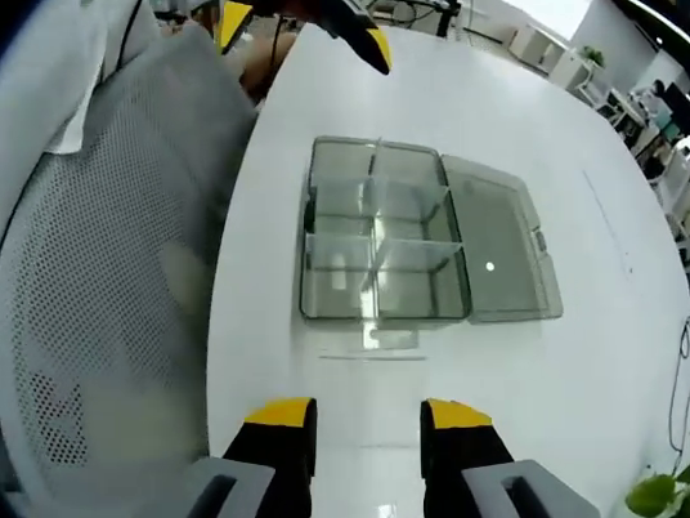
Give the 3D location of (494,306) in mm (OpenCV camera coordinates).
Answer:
(120, 37, 193)

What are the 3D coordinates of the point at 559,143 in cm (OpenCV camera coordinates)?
(41.4, -24.2, 38.1)

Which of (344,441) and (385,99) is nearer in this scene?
(344,441)

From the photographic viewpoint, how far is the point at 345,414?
0.577 ft

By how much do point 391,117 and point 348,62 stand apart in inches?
7.43

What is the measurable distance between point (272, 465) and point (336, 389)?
0.130 metres

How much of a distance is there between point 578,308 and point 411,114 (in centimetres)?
33.4

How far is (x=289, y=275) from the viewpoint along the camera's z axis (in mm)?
220

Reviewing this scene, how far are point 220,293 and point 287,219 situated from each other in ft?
0.287

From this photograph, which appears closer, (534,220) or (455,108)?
(534,220)

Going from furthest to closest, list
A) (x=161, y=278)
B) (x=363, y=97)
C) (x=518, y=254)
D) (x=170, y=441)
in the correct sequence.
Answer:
(x=363, y=97) > (x=518, y=254) > (x=161, y=278) > (x=170, y=441)

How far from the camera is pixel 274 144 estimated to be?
11.17 inches

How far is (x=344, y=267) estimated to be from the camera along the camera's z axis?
0.736ft

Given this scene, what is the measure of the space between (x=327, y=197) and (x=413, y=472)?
0.232 metres

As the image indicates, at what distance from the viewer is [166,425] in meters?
0.137

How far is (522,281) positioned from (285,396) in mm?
223

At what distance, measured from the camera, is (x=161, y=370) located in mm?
156

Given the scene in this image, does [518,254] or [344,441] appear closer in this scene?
[344,441]

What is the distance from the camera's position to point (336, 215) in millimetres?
246

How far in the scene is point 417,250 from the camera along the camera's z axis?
7.65 inches

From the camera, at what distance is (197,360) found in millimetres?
190

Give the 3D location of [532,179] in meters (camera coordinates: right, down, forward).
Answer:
(0.262, -0.119, 0.310)

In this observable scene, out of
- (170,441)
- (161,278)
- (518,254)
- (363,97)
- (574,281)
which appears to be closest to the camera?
(170,441)
